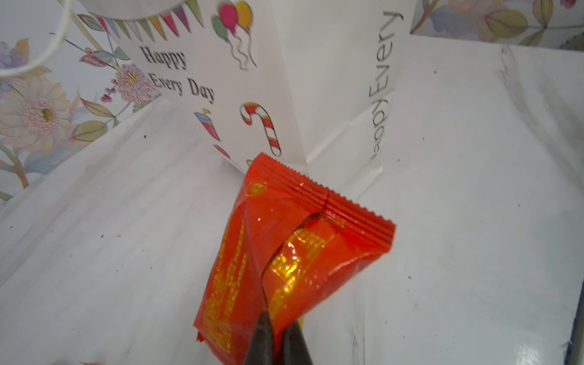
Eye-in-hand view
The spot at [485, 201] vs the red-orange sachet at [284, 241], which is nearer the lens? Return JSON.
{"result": "red-orange sachet at [284, 241]"}
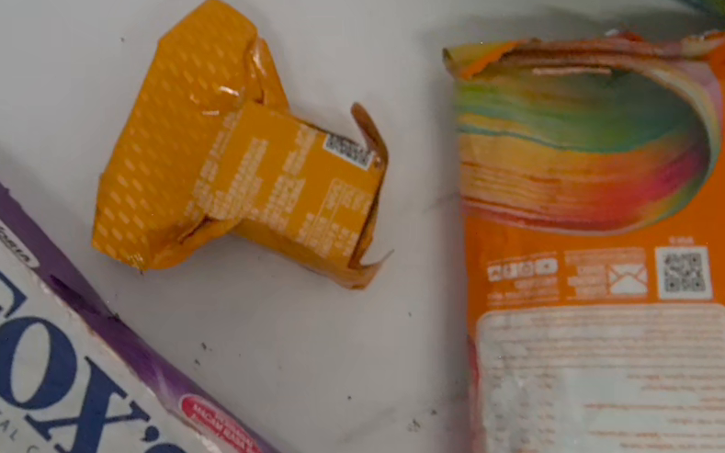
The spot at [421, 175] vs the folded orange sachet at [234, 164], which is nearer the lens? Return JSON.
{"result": "folded orange sachet at [234, 164]"}
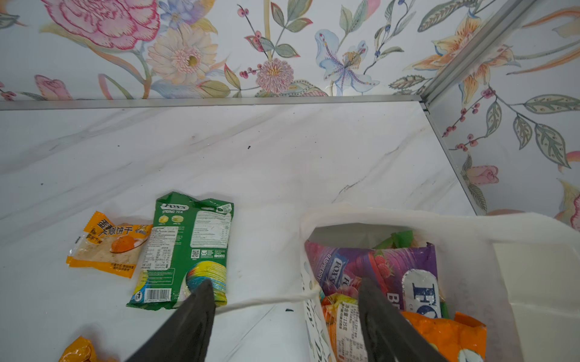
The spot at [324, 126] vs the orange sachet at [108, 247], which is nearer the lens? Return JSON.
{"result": "orange sachet at [108, 247]"}
